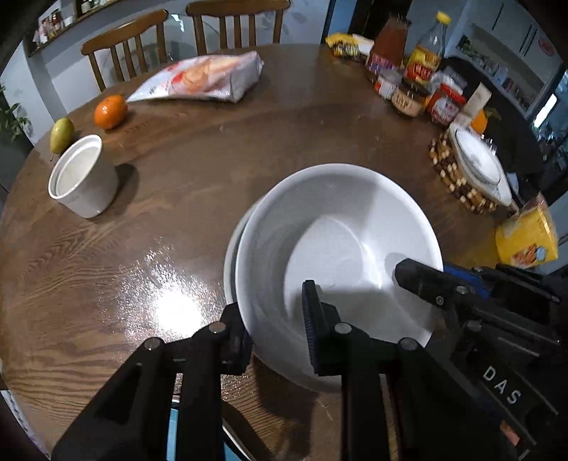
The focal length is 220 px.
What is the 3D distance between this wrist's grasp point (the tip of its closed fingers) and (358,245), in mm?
56

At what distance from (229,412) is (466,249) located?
33.1cm

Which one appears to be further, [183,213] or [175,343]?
[183,213]

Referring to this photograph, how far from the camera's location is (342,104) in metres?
0.310

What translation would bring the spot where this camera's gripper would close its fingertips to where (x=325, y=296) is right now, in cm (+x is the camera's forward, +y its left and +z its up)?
(0.1, -2.6, -0.6)

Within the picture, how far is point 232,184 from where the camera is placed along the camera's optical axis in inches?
8.58

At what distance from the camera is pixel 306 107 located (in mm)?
292

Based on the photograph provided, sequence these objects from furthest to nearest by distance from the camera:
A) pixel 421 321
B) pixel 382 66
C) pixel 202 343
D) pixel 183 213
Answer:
pixel 382 66, pixel 183 213, pixel 421 321, pixel 202 343

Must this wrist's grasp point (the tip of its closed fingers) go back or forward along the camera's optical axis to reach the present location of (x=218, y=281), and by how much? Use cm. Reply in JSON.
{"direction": "forward", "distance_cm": 4.5}

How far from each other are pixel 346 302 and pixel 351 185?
0.241 feet

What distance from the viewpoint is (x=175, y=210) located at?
19.9cm

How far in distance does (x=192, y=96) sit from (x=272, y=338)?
32.6cm

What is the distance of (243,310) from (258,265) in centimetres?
2.8

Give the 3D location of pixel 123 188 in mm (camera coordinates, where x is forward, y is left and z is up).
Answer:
(203, 192, 51)

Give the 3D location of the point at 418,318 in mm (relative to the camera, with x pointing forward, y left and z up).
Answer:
(103, -78, -51)

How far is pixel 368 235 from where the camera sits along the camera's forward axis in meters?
0.138

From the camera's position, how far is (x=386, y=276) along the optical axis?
0.134m

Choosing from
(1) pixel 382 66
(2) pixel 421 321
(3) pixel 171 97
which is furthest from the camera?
(1) pixel 382 66

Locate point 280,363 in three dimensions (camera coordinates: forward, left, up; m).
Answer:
(0.080, 0.002, -0.056)

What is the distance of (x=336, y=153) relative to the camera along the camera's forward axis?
0.254m

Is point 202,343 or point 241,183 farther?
point 241,183

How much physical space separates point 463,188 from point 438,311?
0.263 meters

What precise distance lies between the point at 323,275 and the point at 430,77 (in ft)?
1.637

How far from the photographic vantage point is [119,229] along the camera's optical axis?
0.182 meters

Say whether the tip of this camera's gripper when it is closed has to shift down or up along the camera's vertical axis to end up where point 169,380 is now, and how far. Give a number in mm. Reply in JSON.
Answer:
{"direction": "down", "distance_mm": 19}

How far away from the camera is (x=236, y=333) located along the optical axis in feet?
0.251

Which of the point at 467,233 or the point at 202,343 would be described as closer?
the point at 202,343
